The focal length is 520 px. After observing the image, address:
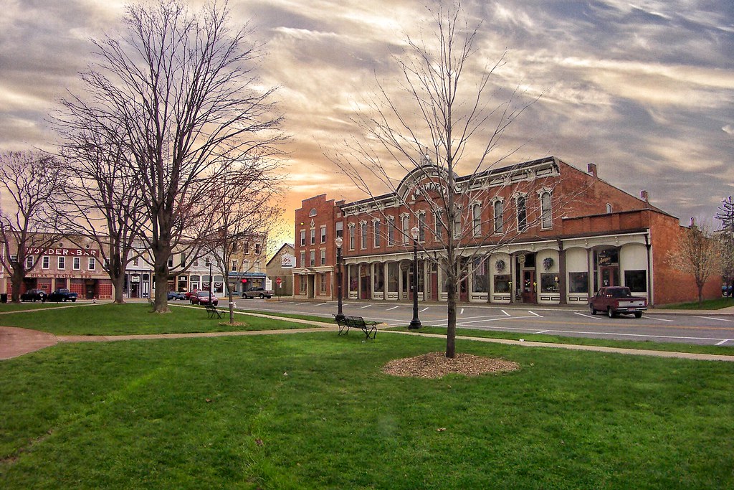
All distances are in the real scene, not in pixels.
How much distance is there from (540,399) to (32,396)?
8.05 metres

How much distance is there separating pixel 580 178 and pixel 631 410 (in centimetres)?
3838

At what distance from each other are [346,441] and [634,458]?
137 inches

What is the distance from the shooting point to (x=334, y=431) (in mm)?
7082

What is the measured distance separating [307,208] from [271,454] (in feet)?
209

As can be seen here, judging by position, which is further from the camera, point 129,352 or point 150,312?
point 150,312

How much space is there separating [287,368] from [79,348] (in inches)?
212

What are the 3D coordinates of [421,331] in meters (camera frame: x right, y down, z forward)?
(2.21, 3.46, 20.75)

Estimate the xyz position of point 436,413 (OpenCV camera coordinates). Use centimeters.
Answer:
(104, 254, 778)

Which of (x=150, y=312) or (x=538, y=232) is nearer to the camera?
(x=150, y=312)

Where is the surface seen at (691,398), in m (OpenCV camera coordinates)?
(5.13, 2.43, 8.15)

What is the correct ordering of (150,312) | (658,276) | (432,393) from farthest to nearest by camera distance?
(658,276) → (150,312) → (432,393)

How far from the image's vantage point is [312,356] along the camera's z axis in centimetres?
1272

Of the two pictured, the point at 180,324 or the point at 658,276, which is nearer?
the point at 180,324

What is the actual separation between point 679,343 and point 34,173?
43796 mm

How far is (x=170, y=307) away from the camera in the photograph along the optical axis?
105ft

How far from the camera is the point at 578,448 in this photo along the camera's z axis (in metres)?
6.38

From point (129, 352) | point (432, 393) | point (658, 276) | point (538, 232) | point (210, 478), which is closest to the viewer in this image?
point (210, 478)

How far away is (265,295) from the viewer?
6888cm

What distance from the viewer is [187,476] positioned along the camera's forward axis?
19.1 feet

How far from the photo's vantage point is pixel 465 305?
4188 cm

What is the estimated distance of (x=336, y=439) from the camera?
22.4ft

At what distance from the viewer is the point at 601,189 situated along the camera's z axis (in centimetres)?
4384
